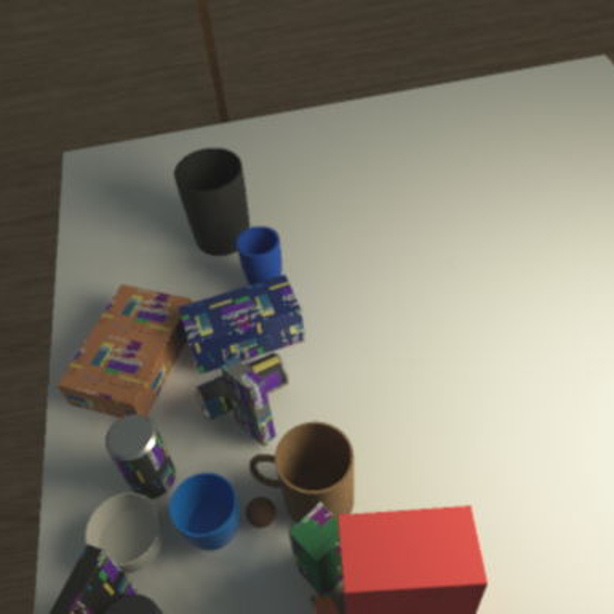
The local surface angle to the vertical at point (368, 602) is 0 degrees.
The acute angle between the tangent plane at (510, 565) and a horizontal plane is 0 degrees.
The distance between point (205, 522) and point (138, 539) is 9 centimetres.
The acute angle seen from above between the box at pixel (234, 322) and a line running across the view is 19 degrees.
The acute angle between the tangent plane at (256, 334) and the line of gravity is 0 degrees.
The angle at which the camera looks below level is 50 degrees.
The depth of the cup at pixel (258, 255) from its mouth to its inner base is 10 centimetres.
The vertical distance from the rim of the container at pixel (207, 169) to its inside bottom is 15 centimetres.
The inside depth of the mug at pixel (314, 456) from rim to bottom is 12 centimetres.
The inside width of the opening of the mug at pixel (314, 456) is 9 centimetres.
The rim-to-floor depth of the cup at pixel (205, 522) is 6 centimetres.
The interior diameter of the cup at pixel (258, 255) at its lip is 6 centimetres.
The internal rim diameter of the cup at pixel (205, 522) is 8 centimetres.
